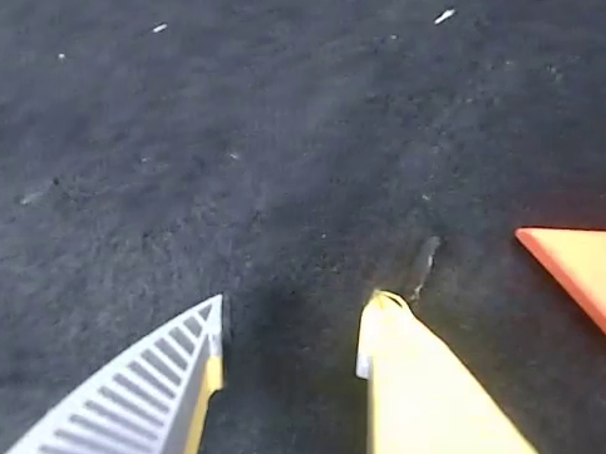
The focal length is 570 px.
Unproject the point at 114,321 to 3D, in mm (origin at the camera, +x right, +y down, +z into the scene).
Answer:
(-45, 23, 134)

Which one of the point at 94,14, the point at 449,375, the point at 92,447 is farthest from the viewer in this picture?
the point at 94,14

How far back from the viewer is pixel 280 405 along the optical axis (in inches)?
5.40

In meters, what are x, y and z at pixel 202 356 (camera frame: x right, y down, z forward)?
(-0.019, 0.025, 0.108)

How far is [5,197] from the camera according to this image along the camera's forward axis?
131mm

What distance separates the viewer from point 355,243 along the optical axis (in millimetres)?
137

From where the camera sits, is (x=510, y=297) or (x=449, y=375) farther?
(x=510, y=297)

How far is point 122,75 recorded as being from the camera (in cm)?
13.1

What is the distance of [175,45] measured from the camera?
5.19 inches

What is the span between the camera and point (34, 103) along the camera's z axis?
13.0cm

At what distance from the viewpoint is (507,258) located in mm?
140

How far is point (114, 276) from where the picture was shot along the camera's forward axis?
0.133 meters

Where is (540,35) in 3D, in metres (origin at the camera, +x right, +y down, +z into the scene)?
(0.055, -0.044, 0.138)

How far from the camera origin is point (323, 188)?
13.6 centimetres

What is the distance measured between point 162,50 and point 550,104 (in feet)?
0.299

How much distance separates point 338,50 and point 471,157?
40 millimetres

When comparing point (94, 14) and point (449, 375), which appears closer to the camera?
point (449, 375)

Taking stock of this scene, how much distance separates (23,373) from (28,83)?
2.72 inches

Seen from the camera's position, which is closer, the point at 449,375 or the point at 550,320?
the point at 449,375

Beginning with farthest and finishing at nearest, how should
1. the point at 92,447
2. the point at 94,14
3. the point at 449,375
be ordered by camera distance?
the point at 94,14 → the point at 449,375 → the point at 92,447

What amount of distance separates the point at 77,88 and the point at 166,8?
2.8 cm

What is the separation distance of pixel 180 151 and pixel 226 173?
1.2 cm

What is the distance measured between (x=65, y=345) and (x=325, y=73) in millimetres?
90
